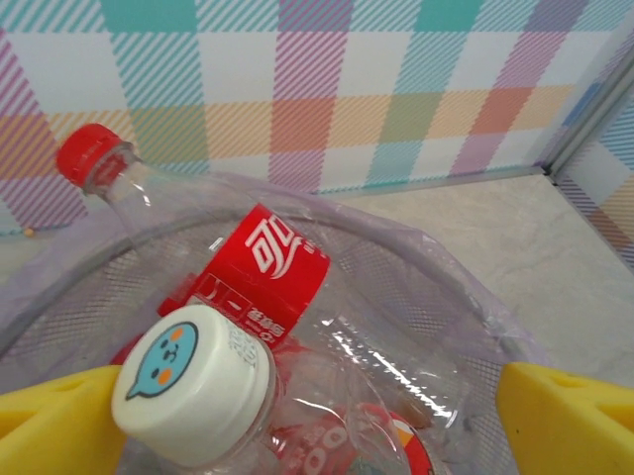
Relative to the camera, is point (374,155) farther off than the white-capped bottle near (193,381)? Yes
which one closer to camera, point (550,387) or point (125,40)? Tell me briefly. Point (550,387), by the look of it.
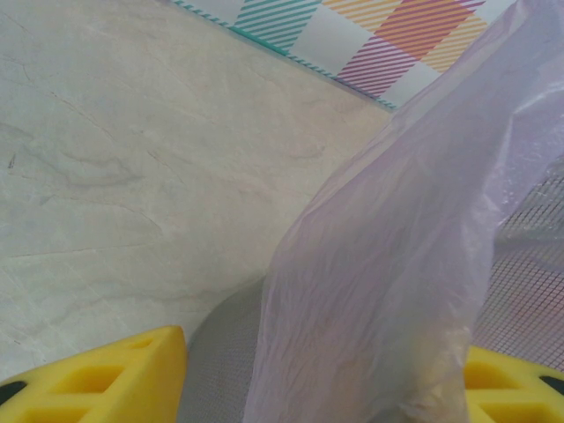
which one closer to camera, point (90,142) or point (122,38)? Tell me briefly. Point (90,142), by the look of it.
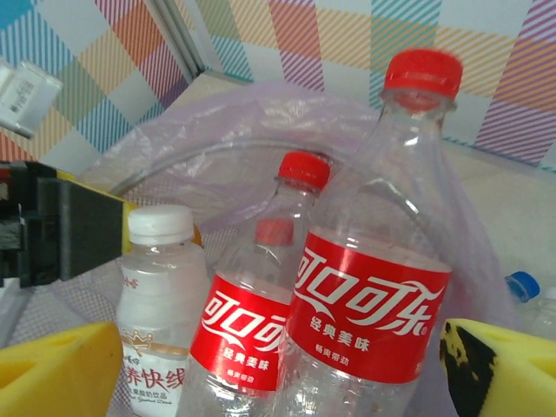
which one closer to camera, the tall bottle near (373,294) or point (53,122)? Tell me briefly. The tall bottle near (373,294), by the look of it.
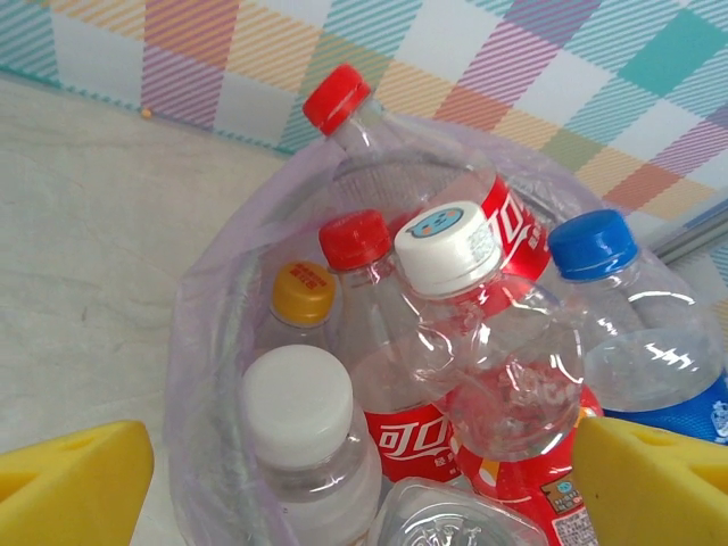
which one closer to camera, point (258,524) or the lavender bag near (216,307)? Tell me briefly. Point (258,524), by the look of it.
